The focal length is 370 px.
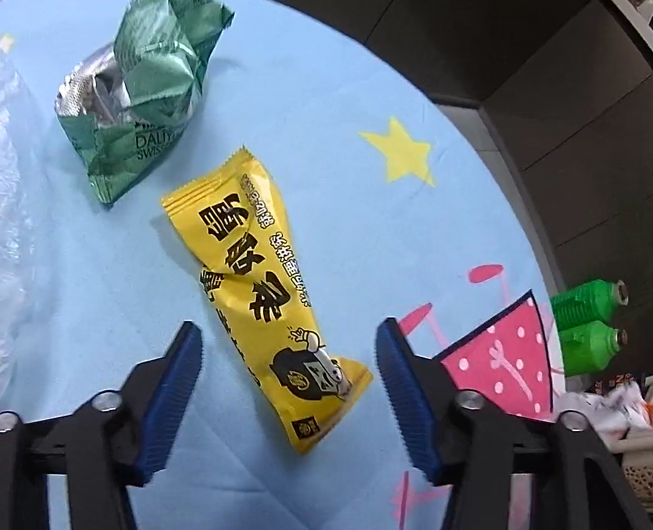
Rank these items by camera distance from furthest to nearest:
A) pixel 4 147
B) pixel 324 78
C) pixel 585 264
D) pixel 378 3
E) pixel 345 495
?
pixel 585 264 > pixel 378 3 > pixel 324 78 > pixel 345 495 > pixel 4 147

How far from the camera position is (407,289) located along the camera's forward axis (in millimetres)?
187

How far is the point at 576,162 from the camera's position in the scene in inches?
40.18

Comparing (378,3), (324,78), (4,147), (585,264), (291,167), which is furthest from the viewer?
(585,264)

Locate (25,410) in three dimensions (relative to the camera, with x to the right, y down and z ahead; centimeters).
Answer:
(-11.2, 5.9, 10.0)

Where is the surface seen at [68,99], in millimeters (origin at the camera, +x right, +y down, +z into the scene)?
(-109, -70, 120)

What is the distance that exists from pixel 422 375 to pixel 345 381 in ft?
0.113

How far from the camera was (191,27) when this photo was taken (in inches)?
5.60

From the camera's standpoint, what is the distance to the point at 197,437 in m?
0.127

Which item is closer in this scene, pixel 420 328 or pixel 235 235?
pixel 235 235

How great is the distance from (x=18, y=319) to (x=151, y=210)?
0.075 m

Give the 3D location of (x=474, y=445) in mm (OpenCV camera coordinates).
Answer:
(31, 38, 67)

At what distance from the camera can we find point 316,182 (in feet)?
0.607

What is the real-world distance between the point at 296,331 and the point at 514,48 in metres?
1.305

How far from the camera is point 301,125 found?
19.3 cm

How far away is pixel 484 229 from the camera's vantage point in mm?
227

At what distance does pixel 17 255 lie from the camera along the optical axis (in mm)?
94

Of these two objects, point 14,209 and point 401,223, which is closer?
point 14,209

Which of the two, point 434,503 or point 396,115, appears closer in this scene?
point 434,503

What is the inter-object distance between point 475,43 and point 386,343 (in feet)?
3.768

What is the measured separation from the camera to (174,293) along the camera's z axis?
0.141m

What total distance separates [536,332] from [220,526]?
0.215 m

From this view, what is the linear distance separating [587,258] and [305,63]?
1253 mm
